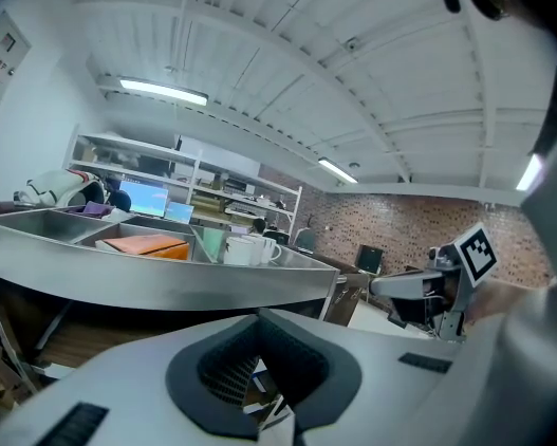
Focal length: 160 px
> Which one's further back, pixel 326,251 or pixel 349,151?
pixel 326,251
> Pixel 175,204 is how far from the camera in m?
1.60 metres
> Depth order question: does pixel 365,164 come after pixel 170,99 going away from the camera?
yes
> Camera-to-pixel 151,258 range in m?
0.16 metres
